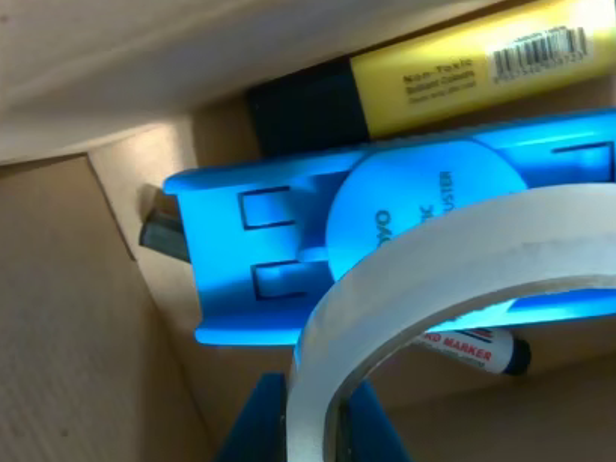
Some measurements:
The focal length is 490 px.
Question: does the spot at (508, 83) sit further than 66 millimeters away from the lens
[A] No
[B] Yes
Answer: B

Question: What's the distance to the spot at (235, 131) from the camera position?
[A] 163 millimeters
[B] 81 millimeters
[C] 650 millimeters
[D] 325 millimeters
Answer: A

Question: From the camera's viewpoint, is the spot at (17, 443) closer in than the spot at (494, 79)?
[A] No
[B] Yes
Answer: B

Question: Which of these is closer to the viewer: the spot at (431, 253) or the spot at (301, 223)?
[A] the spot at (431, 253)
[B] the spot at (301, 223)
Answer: A

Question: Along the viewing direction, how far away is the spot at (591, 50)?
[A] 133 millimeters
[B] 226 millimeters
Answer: A

